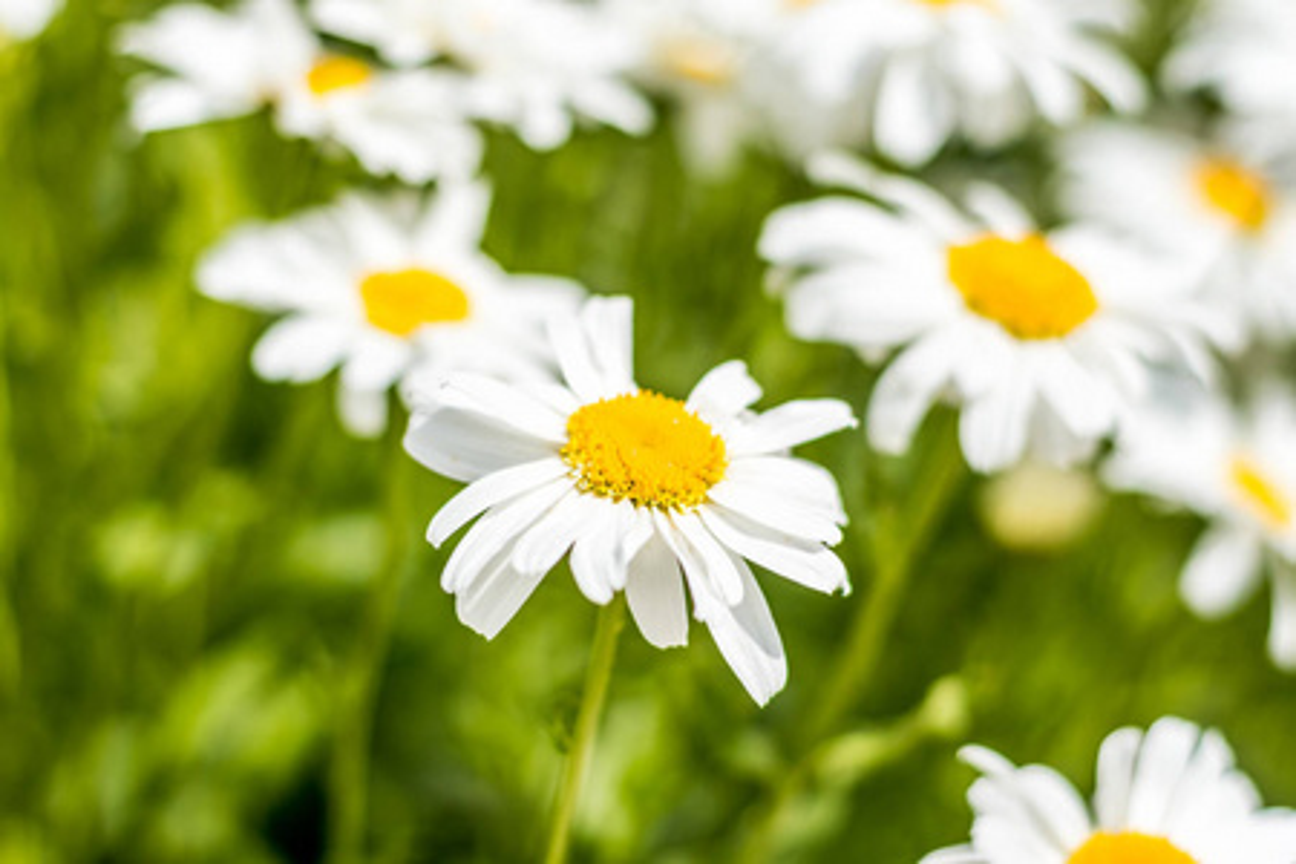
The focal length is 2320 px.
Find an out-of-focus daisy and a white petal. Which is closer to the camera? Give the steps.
Out-of-focus daisy: pixel (980, 315), depth: about 37.9 cm
White petal: pixel (470, 444), depth: about 30.9 cm
Compare the depths: 30.9 < 37.9
Answer: white petal
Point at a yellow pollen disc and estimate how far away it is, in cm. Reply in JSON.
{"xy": [643, 450], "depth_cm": 30.1}
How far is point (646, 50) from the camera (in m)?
0.512
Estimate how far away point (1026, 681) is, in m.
0.505
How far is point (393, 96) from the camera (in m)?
0.419
